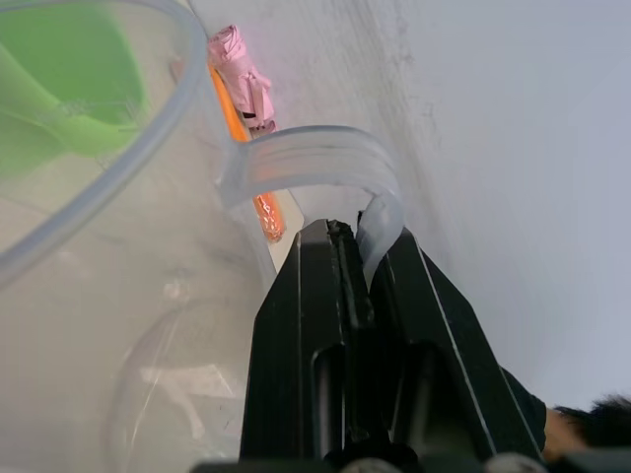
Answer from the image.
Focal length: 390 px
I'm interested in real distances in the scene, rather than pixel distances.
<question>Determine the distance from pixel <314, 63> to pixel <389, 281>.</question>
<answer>61.0 cm.</answer>
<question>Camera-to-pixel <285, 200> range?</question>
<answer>70.3 cm.</answer>
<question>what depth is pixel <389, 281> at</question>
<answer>6.4 cm.</answer>
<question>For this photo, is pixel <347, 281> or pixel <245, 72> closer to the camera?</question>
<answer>Pixel <347, 281>.</answer>
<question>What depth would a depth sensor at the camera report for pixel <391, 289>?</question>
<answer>6.3 cm.</answer>
